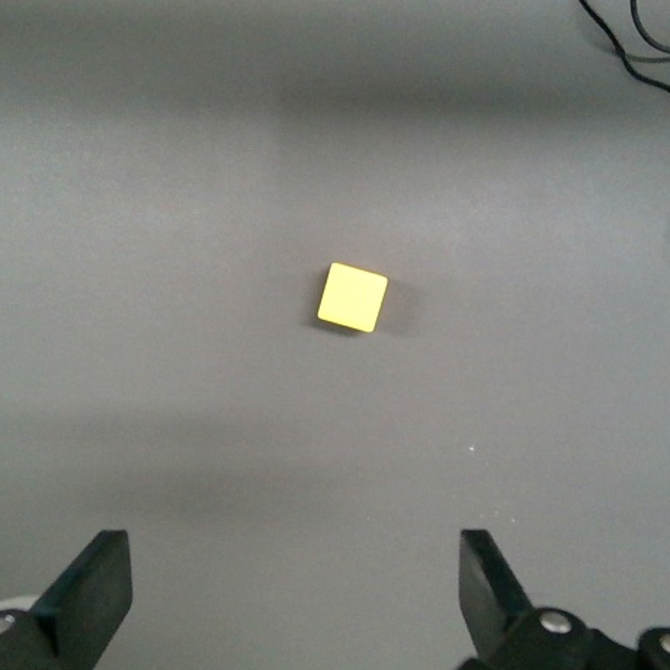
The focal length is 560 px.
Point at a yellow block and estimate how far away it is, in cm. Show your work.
Pixel: (353, 291)
Edge pixels: (344, 326), (360, 268)
Apparent size = √((360 − 344)² + (326 − 268)²) = 60 px
Actual size ≈ 5.1 cm
Depth = focal length × actual size / apparent size = 560 × 5.1 / 60 = 47.6 cm
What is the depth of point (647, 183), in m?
0.51
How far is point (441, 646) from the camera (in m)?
0.59
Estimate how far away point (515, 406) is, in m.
0.55
